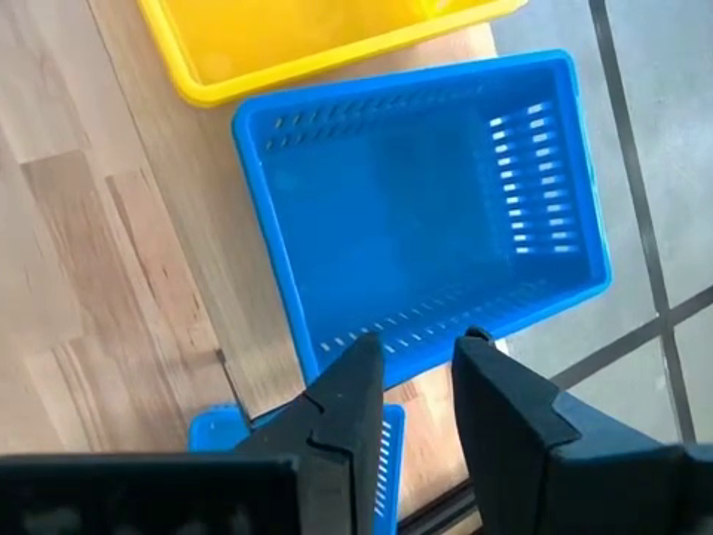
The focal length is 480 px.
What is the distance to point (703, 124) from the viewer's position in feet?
5.579

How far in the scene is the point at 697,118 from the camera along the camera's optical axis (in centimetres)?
168.5

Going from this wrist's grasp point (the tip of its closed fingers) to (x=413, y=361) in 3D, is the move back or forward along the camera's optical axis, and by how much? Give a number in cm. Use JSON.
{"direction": "forward", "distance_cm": 8.3}

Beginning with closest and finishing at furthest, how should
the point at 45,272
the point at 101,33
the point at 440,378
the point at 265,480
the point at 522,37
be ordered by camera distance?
the point at 265,480 → the point at 101,33 → the point at 45,272 → the point at 440,378 → the point at 522,37

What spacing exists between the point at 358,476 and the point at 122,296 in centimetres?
32.3

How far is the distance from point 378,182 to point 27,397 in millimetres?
274

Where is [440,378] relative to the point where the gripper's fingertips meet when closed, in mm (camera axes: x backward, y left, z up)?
(-334, -64, -83)

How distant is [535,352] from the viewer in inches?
57.63

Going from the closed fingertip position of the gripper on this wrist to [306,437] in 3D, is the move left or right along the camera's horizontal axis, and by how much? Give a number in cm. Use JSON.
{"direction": "left", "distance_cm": 2.0}

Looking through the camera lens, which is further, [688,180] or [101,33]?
[688,180]

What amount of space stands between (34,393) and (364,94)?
0.301 metres

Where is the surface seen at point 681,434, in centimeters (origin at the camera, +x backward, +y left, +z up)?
(-173.6, -121.1, -62.3)

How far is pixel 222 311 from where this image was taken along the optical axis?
224mm

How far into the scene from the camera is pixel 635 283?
160.8 centimetres

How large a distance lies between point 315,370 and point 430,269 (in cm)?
10.4

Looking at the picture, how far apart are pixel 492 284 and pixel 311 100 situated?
14.2 centimetres

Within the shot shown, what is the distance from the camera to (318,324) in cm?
23.6

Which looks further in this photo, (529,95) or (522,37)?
(522,37)

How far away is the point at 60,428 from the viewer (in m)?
0.331

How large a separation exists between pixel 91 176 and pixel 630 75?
1.737 meters

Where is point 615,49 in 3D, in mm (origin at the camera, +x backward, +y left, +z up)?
(-1525, -842, 708)

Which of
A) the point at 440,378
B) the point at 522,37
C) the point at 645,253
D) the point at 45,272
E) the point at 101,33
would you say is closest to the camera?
the point at 101,33

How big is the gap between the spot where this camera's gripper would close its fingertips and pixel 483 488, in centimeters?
3.3

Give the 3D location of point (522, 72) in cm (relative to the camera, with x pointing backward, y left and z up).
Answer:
(-20.5, -7.2, 8.5)

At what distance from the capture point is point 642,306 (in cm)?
162.6

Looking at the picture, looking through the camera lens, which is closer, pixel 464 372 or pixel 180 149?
pixel 464 372

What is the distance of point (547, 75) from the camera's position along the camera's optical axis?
0.212 meters
